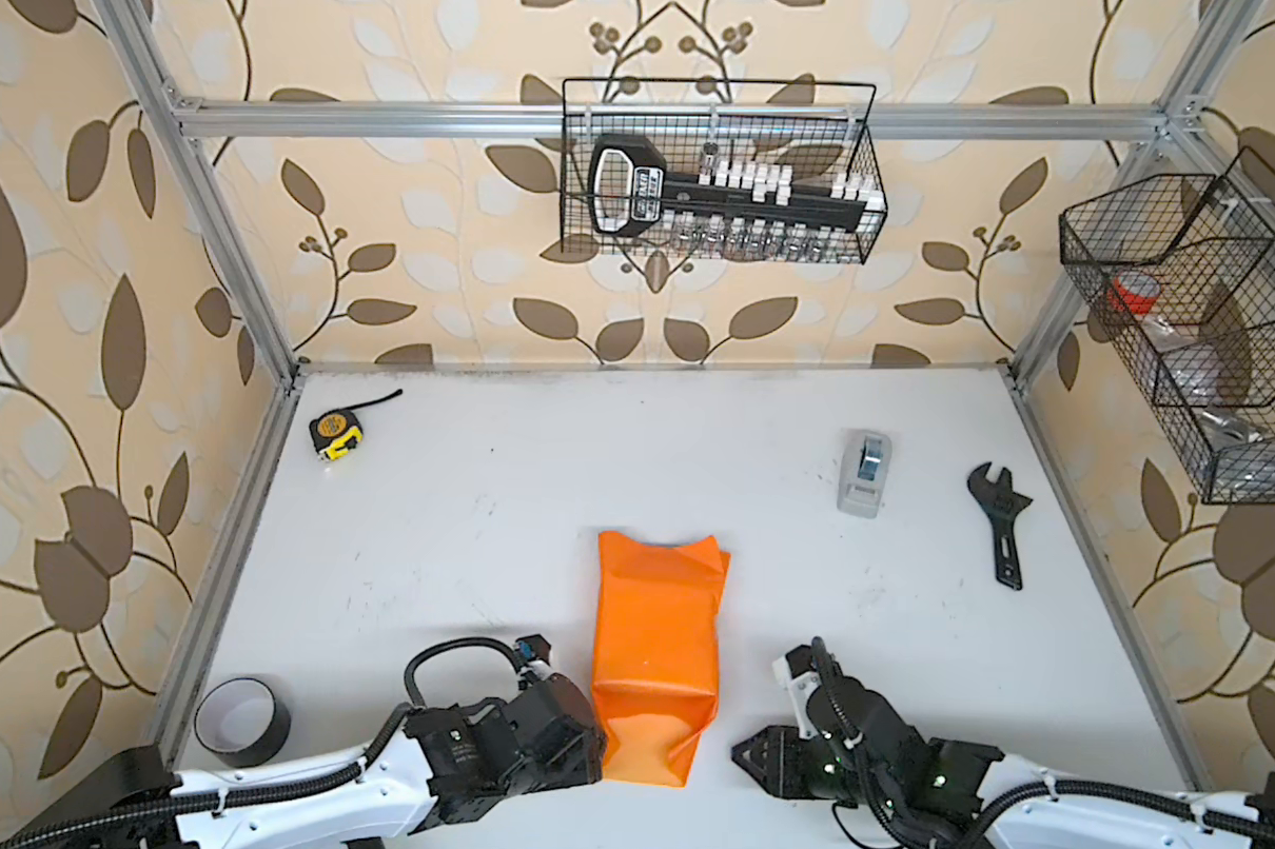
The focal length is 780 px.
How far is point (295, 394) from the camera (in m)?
1.22
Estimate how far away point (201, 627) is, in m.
1.01
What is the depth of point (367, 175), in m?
1.01
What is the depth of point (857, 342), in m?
1.23
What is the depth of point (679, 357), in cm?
125.9
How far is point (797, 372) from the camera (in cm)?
123.6
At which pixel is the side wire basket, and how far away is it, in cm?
(1228, 304), 81.6 cm
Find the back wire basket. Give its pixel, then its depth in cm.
(651, 170), 83.3 cm
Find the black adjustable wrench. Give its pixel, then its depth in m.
(999, 496), 1.058 m
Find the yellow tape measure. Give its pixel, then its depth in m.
(333, 433), 1.104 m
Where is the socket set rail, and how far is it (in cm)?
(632, 194), 86.2 cm
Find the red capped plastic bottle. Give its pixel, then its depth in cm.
(1136, 291), 89.0 cm
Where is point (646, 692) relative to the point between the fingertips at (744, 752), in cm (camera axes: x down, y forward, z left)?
-6.6, 0.1, 10.7
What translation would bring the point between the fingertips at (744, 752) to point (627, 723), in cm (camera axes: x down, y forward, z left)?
-2.4, 2.4, 12.7
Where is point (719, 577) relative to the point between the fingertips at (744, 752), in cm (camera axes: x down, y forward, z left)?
-17.7, 8.7, 1.5
